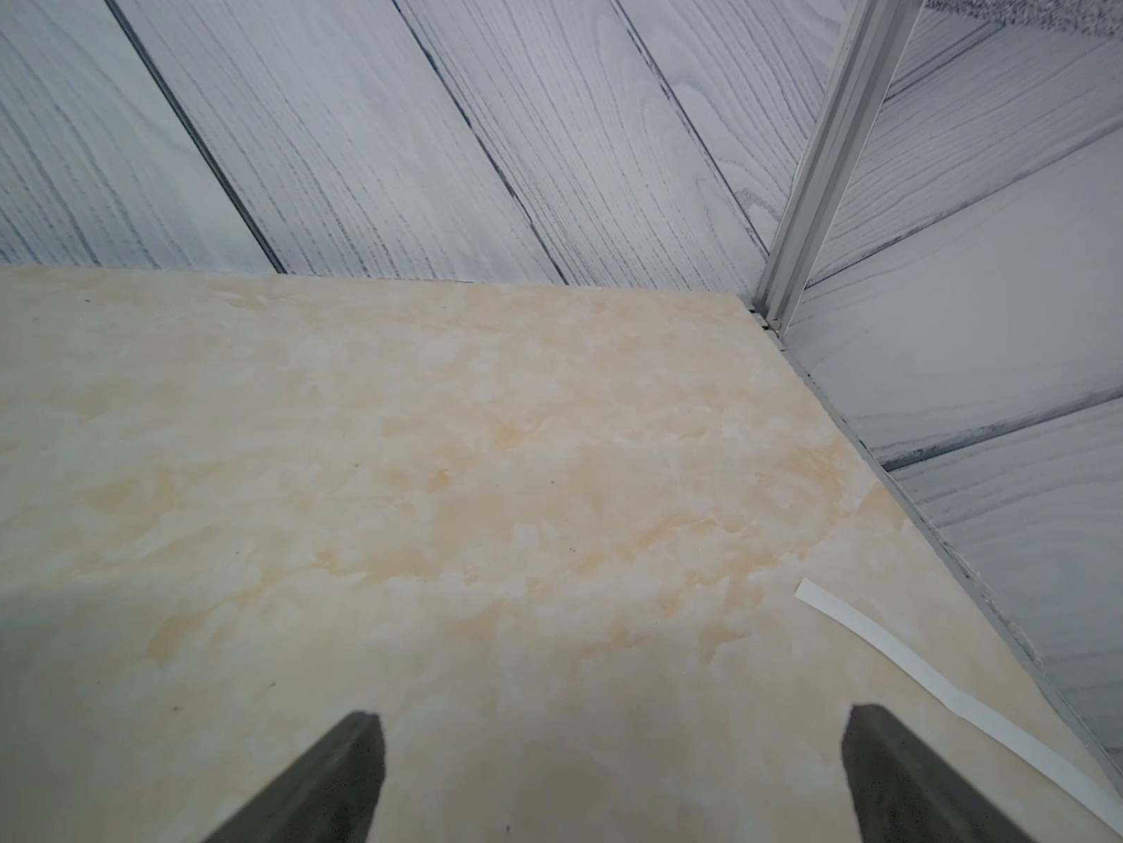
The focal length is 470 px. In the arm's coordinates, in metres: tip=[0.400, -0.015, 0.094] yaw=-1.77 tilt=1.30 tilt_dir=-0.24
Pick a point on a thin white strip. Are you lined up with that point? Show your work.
Thin white strip: at (925, 672)
Where the gripper would land if lowered vertically: (573, 817)
Error right in the image: about 0.152 m
Error up in the image: about 0.053 m
Image right, in the arm's axes = (cos(yaw), sin(yaw)) = (cos(-1.77), sin(-1.77)) = (-0.198, -0.980)
Image up, in the arm's axes = (-sin(yaw), cos(yaw)) = (0.980, -0.198)
Move = error right * image right + error up * image up = 0.152 * (-0.198, -0.980) + 0.053 * (0.980, -0.198) = (0.022, -0.159) m
New position = tip + move = (0.400, -0.015) + (0.022, -0.159) = (0.422, -0.174) m
Length of the move = sqrt(0.022^2 + (-0.159)^2) = 0.161 m
Lined up (within 0.02 m)? 0.161 >= 0.02, so no
